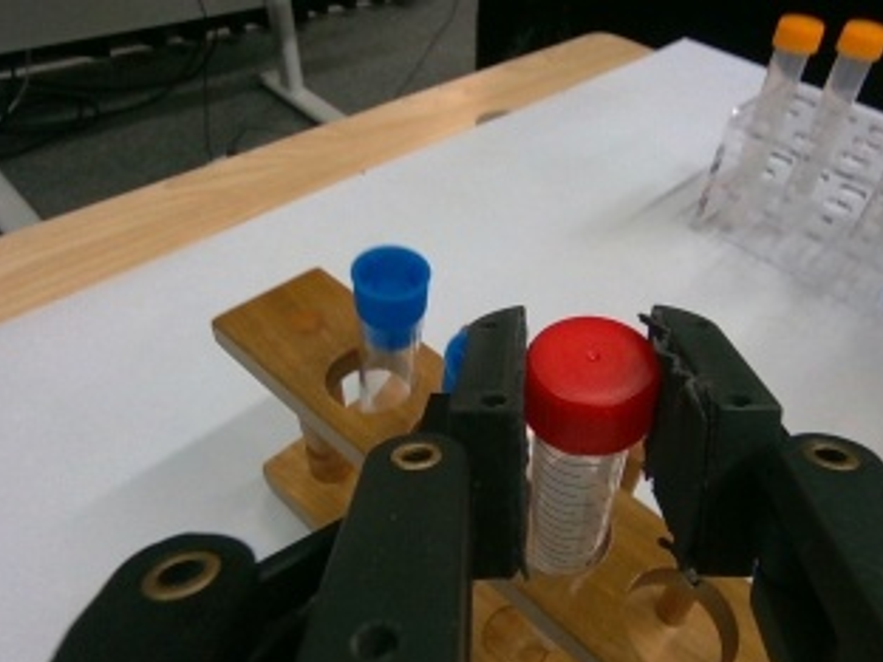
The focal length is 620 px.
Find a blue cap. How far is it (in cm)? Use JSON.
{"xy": [389, 270], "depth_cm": 13.1}
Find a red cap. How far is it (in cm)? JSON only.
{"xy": [590, 360], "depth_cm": 8.9}
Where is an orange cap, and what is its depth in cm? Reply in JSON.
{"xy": [802, 29], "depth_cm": 28.9}
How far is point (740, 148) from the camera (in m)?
0.331
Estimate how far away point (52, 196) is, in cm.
133.0
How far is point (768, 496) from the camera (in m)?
0.072
